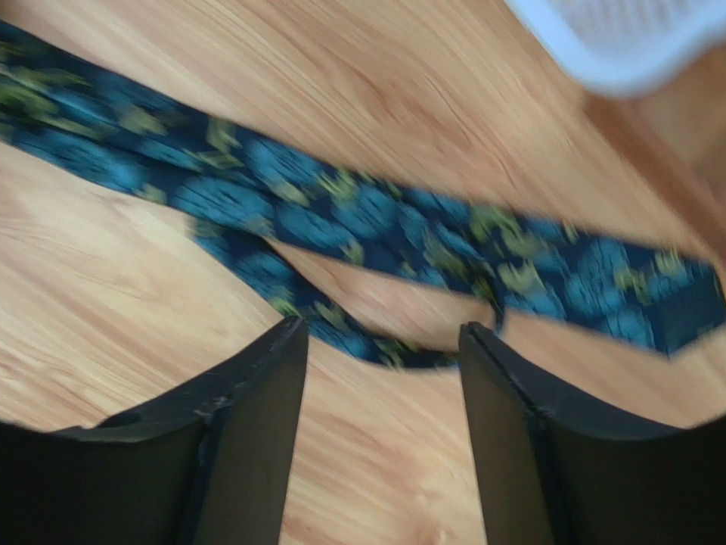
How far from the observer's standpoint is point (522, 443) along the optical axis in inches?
2.93

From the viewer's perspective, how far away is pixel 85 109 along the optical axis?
30.1cm

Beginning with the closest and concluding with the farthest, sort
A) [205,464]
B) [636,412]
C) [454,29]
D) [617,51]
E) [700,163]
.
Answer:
[205,464], [617,51], [454,29], [700,163], [636,412]

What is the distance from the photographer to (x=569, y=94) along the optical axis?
31.1 centimetres

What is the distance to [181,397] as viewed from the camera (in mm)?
87

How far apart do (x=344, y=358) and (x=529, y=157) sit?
19.0 centimetres

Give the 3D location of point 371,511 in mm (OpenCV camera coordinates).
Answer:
(7, 191, 389)

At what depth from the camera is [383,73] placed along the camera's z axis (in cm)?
30.5

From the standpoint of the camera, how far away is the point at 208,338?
34.7cm

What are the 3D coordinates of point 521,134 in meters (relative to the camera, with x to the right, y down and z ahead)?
(0.105, -0.091, 0.317)

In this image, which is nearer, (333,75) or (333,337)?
(333,75)

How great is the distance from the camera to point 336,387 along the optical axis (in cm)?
36.0

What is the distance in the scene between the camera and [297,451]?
372 millimetres

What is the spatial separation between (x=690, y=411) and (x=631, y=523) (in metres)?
0.414

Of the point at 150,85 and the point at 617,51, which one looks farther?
the point at 150,85

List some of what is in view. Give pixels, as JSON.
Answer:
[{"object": "tie", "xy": [359, 228]}]

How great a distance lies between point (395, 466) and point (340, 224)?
196 mm

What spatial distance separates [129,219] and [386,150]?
174mm
